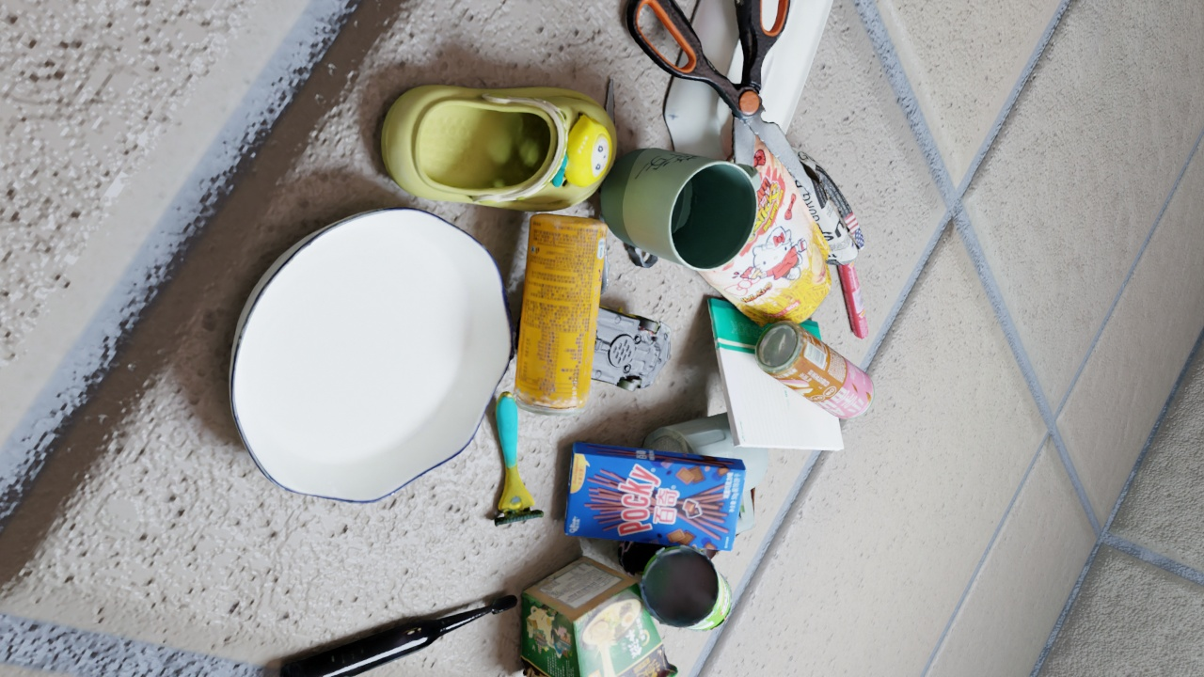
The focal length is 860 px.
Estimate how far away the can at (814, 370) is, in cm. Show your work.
Edges: (761, 333), (870, 405)
Physical size across the line of sight ≈ 13.3 cm
Size in pixels = √((870 - 761)² + (405 - 333)²) = 131 px
Depth = focal length · physical size / size in pixels = 860 · 13.3 / 131 = 87.3 cm
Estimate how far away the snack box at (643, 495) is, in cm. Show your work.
Edges: (568, 487), (741, 507)
Physical size across the line of sight ≈ 15.8 cm
Size in pixels = √((741 - 568)² + (507 - 487)²) = 174 px
Depth = focal length · physical size / size in pixels = 860 · 15.8 / 174 = 78.1 cm
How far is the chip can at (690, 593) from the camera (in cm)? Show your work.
Edges: (639, 588), (730, 588)
Physical size across the line of sight ≈ 8.9 cm
Size in pixels = 730 - 639 = 91 px
Depth = focal length · physical size / size in pixels = 860 · 8.9 / 91 = 84.1 cm
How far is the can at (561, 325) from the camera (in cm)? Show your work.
Edges: (570, 216), (550, 413)
Physical size across the line of sight ≈ 14.9 cm
Size in pixels = √((570 - 550)² + (413 - 216)²) = 198 px
Depth = focal length · physical size / size in pixels = 860 · 14.9 / 198 = 64.7 cm
